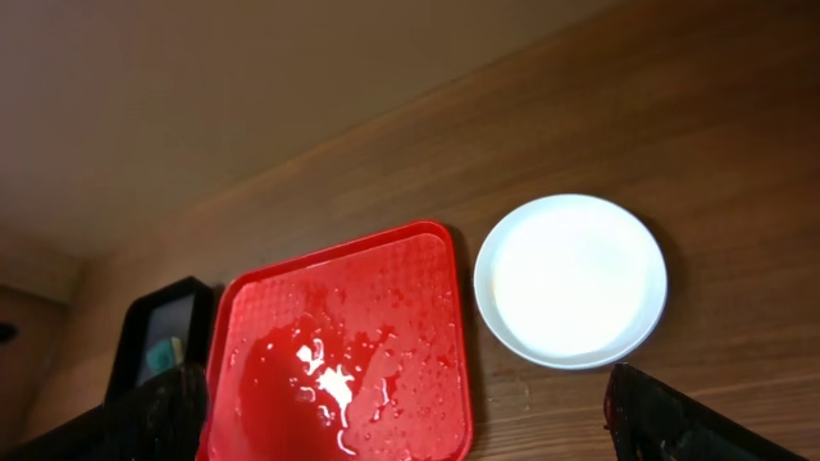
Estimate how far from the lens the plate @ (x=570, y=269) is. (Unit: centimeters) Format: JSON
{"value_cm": 44.6}
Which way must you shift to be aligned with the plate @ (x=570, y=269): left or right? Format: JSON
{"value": "right"}
